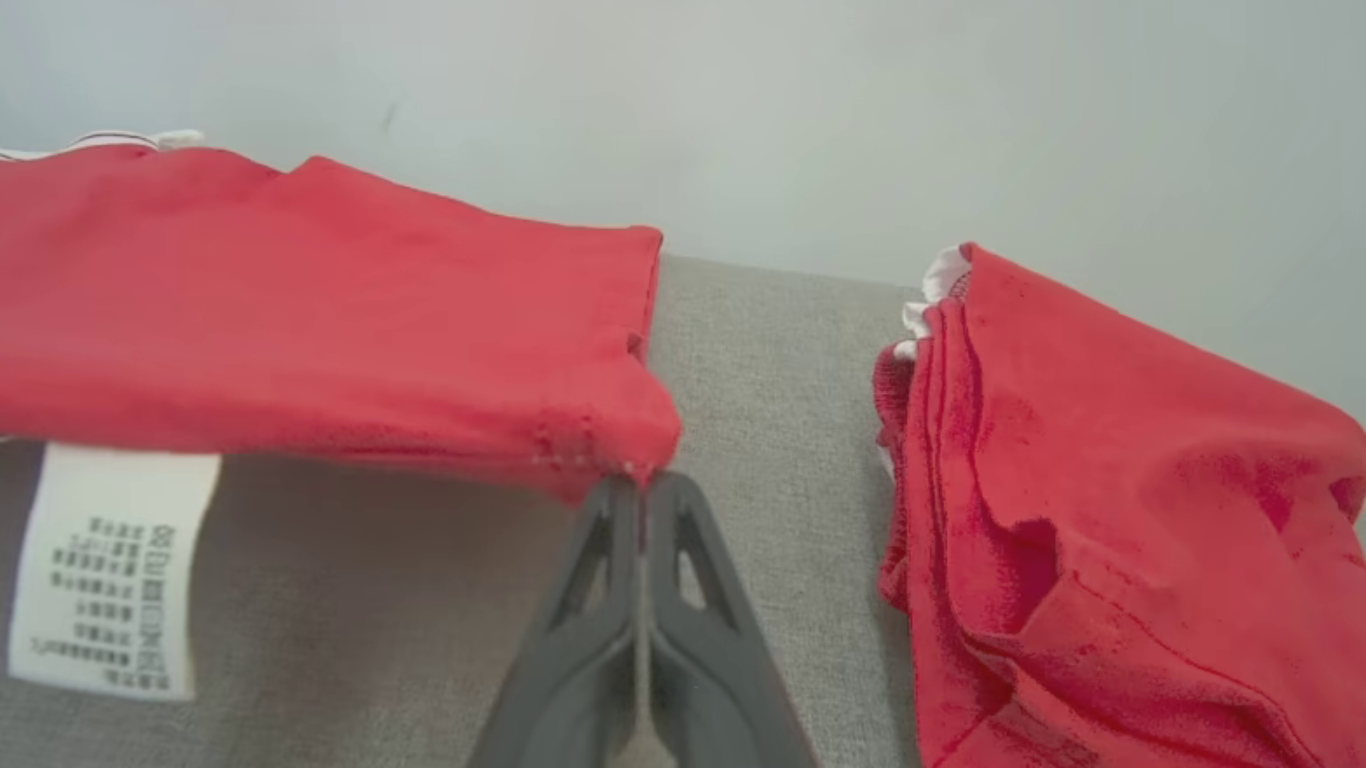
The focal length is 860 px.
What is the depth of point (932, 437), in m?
0.22
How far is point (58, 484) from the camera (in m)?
0.11
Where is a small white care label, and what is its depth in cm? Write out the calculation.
Pixel: (102, 597)
Edges: (98, 692), (125, 451)
Size in the image = sqrt((125 - 98)^2 + (692 - 451)^2) = 243 px
Actual size ≈ 3.1 cm
Depth = focal length * actual size / size in the image = 860 * 3.1 / 243 = 11.0 cm
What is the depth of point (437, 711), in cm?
17.6
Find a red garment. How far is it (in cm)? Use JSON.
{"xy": [1195, 697], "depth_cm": 16.7}
